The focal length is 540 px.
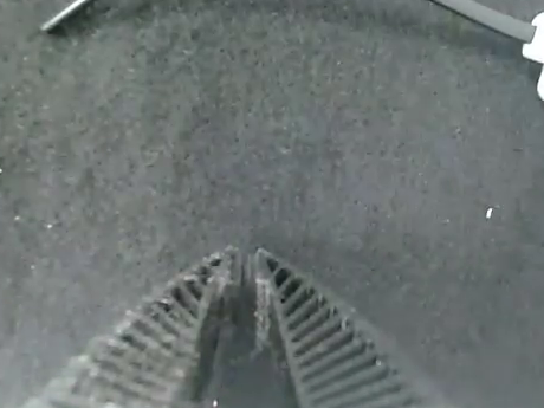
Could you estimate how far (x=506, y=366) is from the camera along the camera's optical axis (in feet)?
0.462

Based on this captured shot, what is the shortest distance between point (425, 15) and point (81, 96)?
0.095 metres

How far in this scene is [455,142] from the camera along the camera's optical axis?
0.469 feet

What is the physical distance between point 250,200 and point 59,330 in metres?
0.059

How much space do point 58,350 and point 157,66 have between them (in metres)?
0.078

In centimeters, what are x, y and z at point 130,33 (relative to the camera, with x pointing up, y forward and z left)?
(4.5, 14.3, 3.8)

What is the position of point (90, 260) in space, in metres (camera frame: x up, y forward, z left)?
(-0.015, 0.140, 0.047)

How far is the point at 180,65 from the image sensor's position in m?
0.143

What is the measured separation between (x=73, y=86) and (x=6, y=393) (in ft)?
0.262

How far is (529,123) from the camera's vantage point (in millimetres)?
144

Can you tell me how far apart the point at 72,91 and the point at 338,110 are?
71 millimetres

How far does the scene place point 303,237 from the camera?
141 millimetres

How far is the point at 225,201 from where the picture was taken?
14.1 cm

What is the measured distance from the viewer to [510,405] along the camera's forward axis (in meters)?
0.140

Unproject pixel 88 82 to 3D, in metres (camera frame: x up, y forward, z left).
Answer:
(0.032, 0.142, 0.049)

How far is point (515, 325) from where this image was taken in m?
0.141

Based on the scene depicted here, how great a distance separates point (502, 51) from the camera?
5.68 inches

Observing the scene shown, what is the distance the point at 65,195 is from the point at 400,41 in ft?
0.321
